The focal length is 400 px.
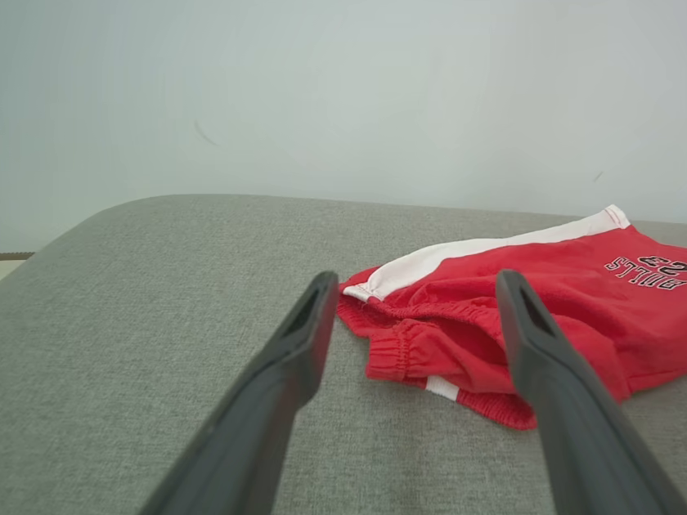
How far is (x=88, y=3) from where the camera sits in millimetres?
470

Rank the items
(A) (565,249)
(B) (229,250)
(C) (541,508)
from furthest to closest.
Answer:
1. (B) (229,250)
2. (A) (565,249)
3. (C) (541,508)

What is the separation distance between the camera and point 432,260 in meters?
0.267

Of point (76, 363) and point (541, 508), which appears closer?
point (541, 508)

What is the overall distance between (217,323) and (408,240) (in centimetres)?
15.5

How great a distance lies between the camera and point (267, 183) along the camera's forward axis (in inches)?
21.91

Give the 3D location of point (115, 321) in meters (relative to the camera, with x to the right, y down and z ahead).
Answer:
(-0.134, 0.038, 0.262)

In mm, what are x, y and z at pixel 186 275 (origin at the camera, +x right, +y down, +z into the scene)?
(-106, 12, 297)

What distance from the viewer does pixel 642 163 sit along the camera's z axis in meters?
0.482

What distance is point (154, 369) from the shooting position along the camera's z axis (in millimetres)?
228

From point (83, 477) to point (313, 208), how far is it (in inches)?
10.02

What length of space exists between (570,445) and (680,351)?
181mm

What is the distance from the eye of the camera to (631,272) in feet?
0.840

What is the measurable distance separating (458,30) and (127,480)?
0.485 m

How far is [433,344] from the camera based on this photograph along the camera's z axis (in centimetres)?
18.2

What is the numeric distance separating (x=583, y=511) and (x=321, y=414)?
0.512 ft

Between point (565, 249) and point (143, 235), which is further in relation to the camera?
point (143, 235)

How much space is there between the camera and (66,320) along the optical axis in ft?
0.880

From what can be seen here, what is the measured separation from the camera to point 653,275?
24.4 centimetres

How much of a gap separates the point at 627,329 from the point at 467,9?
0.398m

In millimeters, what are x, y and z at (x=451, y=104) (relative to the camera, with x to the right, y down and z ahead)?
(133, -189, 475)

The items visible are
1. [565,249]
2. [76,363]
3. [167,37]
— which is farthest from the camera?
[167,37]
